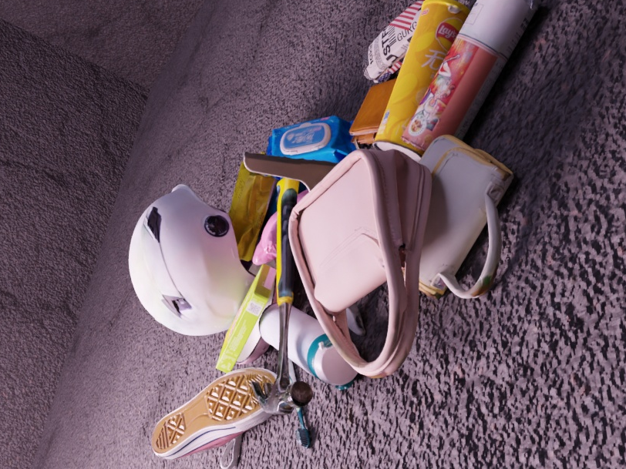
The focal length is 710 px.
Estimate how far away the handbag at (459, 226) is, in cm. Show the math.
Edges: (463, 142), (461, 298)
Real span: about 17.1 cm
Apparent span = sqrt((463 - 461)^2 + (298 - 142)^2) = 156 px
Distance from the camera = focal length * real span / apparent span = 710 * 17.1 / 156 = 77.8 cm
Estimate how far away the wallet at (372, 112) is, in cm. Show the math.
Edges: (381, 82), (357, 146)
Real span: about 10.2 cm
Apparent span = sqrt((381 - 357)^2 + (146 - 82)^2) = 68 px
Distance from the camera = focal length * real span / apparent span = 710 * 10.2 / 68 = 106.5 cm
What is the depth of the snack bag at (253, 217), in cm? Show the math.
Edges: (262, 174), (239, 258)
Real span: about 15.6 cm
Apparent span = sqrt((262 - 239)^2 + (258 - 174)^2) = 87 px
Distance from the camera = focal length * real span / apparent span = 710 * 15.6 / 87 = 127.3 cm
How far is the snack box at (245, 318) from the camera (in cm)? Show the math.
Edges: (273, 268), (221, 371)
Real span: about 17.6 cm
Apparent span = sqrt((273 - 221)^2 + (371 - 268)^2) = 115 px
Distance from the camera = focal length * real span / apparent span = 710 * 17.6 / 115 = 108.7 cm
